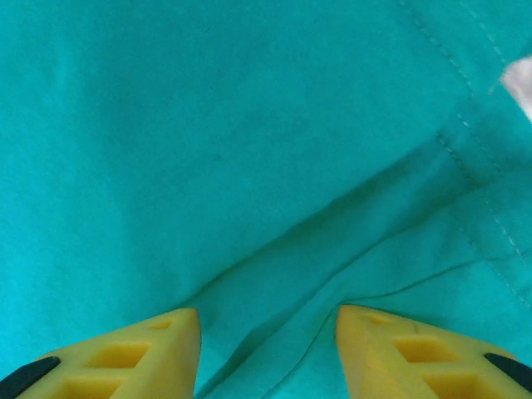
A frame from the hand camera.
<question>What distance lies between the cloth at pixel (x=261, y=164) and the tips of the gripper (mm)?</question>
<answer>46</answer>
